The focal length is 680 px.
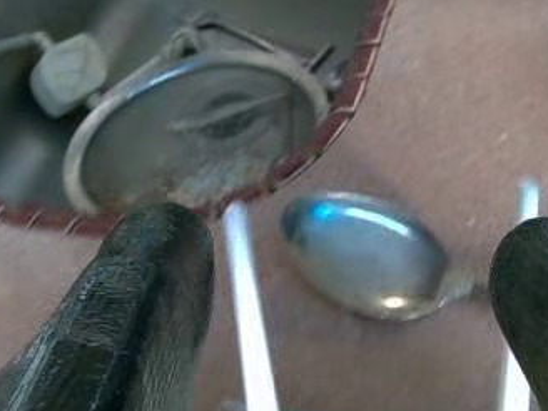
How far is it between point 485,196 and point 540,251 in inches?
5.59

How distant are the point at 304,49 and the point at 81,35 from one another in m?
0.185

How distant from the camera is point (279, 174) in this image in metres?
0.259

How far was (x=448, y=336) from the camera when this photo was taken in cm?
20.4

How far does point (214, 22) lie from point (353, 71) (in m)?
0.338

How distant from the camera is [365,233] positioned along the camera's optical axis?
203mm

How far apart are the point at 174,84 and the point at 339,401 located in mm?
338

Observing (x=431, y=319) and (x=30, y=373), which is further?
(x=431, y=319)

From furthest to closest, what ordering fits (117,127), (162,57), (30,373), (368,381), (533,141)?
(162,57)
(117,127)
(533,141)
(368,381)
(30,373)

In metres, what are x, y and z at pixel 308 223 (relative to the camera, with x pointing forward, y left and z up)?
(0.209, -0.011, -0.005)

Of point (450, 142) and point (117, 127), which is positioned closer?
point (450, 142)

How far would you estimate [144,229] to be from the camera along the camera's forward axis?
3.56 inches

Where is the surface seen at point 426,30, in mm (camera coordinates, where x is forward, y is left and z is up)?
(284, -65, 75)

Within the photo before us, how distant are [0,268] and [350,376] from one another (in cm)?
14.9

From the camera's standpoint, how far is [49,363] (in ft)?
0.214

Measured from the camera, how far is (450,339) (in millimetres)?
203

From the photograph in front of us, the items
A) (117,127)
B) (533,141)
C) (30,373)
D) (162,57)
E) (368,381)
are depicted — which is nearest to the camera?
(30,373)

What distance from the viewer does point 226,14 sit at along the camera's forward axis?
1.976 ft

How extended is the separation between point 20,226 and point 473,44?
201 mm

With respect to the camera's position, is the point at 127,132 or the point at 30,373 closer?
the point at 30,373

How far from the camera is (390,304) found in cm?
20.7

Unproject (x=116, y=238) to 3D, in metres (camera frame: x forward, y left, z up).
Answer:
(0.090, 0.021, -0.004)

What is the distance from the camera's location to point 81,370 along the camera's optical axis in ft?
0.211
